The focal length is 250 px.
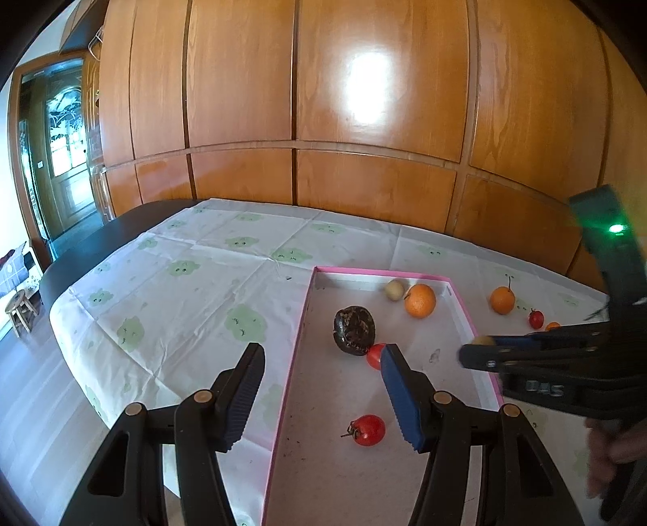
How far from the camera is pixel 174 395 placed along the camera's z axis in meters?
0.188

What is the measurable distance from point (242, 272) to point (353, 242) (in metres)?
0.198

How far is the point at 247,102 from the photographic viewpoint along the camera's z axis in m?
0.479

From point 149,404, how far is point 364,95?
607 millimetres

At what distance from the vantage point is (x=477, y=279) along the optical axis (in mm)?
362

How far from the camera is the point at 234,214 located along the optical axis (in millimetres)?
545

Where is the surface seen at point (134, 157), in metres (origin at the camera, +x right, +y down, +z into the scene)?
(-0.759, -0.503, 0.694)

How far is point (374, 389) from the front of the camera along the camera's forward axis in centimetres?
20.7

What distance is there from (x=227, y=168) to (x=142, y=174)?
0.480 m

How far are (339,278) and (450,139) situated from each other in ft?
1.237

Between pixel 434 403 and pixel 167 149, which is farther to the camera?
pixel 167 149

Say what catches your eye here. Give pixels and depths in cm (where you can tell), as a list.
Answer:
- cloud-printed white cloth (182, 283): 33.3 cm
- small wooden stool (20, 309)
- glazed wooden door (67, 134)

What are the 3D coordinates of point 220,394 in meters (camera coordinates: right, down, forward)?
(-0.034, 0.038, 0.074)

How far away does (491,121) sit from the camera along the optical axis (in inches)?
12.98

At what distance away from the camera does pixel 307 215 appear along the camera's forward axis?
0.525 metres

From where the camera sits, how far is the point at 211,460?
4.6 cm

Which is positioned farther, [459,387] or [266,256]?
[266,256]

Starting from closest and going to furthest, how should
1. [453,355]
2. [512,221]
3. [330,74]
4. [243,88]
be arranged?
[453,355] < [330,74] < [512,221] < [243,88]
